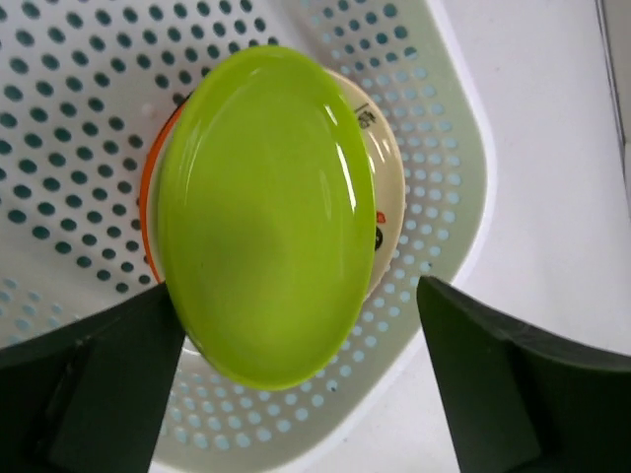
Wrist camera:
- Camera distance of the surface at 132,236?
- It's roughly 20.9 cm from the lens.
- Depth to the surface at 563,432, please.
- Close to 6.3 cm.
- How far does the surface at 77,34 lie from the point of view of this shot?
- 17.7 cm, roughly.
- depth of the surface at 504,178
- That's 37.3 cm.
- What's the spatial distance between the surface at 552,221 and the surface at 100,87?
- Estimated: 45.4 cm.
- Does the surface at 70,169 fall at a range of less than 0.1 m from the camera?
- no
